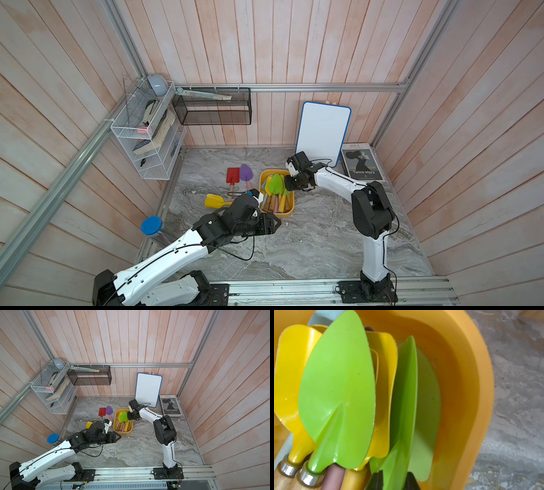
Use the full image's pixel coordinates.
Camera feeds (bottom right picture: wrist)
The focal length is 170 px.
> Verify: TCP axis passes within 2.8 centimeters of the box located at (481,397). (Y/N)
N.
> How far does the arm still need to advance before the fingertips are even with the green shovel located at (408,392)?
About 0.7 inches.
